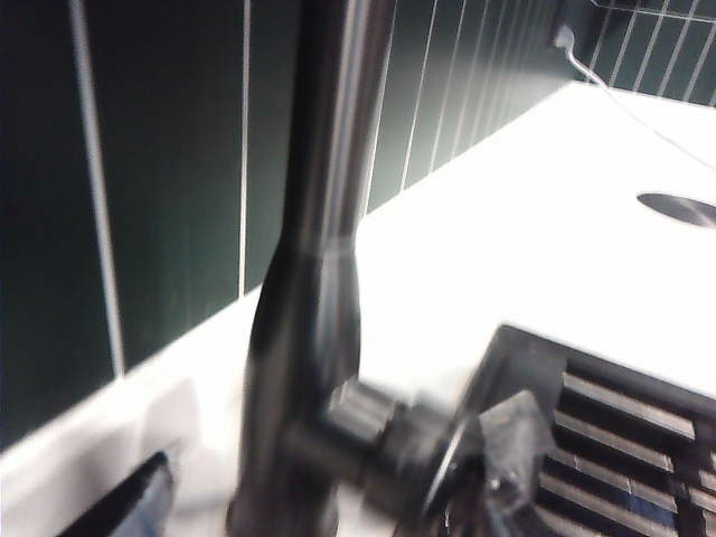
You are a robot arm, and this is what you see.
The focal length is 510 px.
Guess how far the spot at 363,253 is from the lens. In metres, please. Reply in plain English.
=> In camera coordinates, the spot at 363,253 has a depth of 0.368 m.
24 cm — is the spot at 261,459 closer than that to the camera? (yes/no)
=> Yes
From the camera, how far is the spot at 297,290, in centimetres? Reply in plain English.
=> The z-distance from the camera to the spot at 297,290 is 15.5 cm.
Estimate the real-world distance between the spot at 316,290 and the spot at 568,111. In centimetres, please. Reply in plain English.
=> The real-world distance between the spot at 316,290 and the spot at 568,111 is approximately 131.0 cm.
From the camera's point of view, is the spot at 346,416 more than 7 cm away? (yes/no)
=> Yes
